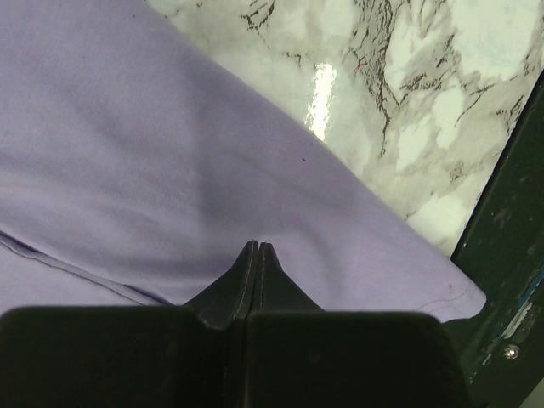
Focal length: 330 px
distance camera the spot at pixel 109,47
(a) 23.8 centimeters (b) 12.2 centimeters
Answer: b
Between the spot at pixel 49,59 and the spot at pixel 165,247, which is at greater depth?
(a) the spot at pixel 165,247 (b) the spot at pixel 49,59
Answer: a
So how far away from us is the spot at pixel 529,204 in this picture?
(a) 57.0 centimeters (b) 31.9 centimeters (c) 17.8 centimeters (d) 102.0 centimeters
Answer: c
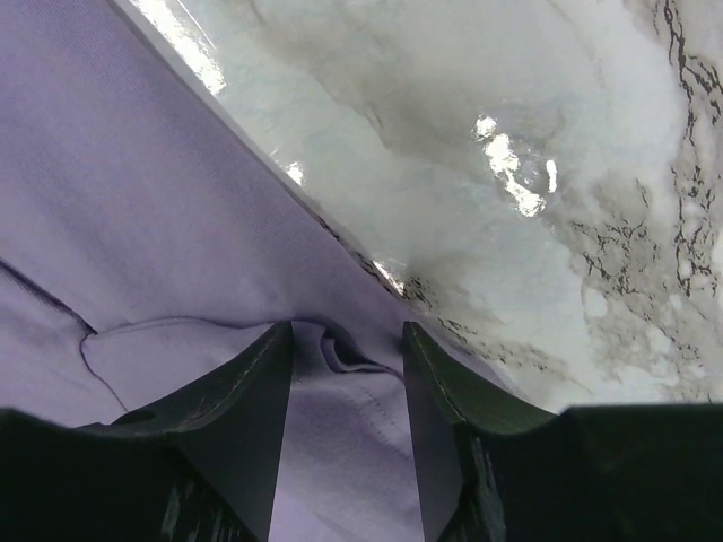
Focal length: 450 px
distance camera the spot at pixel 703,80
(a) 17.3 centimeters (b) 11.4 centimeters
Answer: b
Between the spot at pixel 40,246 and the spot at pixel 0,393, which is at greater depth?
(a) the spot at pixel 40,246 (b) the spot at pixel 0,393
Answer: b
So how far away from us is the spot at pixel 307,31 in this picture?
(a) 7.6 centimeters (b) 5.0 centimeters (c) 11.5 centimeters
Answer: c
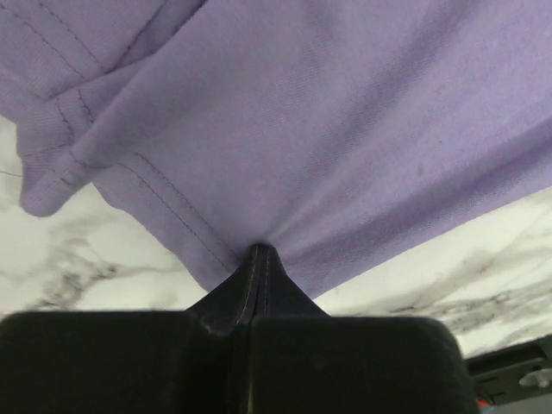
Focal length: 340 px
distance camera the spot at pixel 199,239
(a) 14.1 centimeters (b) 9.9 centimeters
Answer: a
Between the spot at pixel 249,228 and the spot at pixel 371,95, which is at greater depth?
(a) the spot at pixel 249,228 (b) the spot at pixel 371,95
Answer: a
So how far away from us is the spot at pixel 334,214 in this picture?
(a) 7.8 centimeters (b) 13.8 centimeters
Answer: b
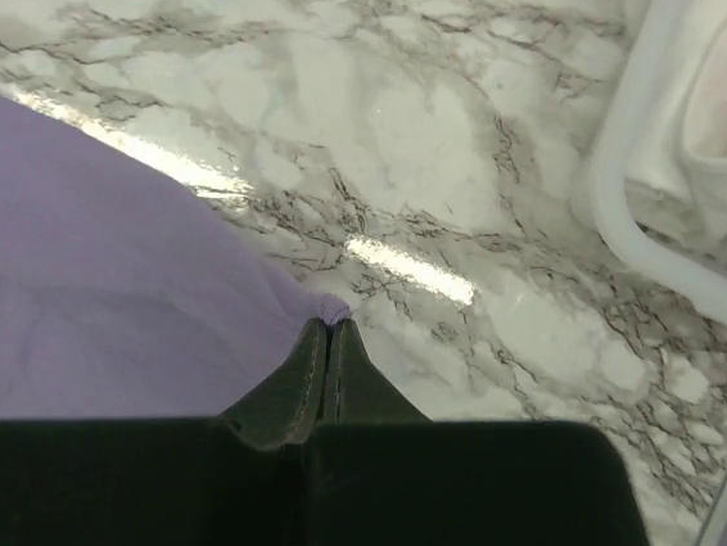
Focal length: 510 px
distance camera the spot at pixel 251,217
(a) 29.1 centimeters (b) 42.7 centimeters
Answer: a
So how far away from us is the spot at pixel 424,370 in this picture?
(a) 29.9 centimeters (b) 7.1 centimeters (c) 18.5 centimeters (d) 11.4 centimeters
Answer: a
